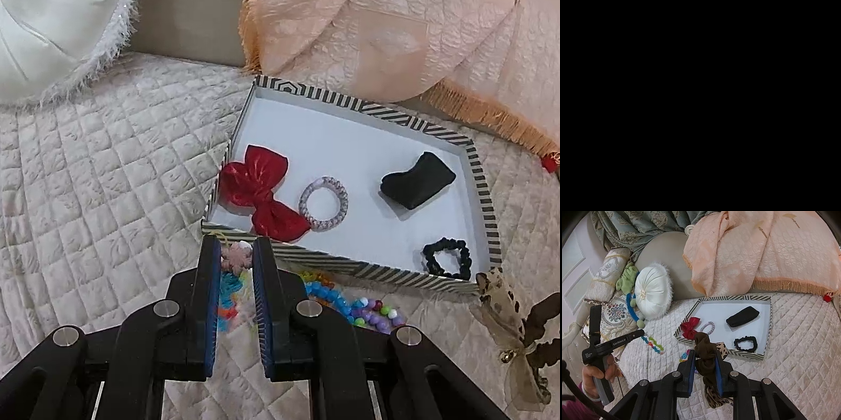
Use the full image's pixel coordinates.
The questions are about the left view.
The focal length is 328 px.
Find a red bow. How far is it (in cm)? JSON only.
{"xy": [265, 189], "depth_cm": 31.8}
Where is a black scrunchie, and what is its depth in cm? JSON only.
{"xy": [448, 258], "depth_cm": 30.1}
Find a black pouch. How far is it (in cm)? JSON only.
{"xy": [419, 179], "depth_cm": 33.2}
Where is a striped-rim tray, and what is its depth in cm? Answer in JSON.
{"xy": [484, 194], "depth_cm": 32.6}
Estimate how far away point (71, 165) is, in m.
0.350
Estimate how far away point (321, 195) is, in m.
0.344
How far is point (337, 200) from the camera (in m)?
0.342
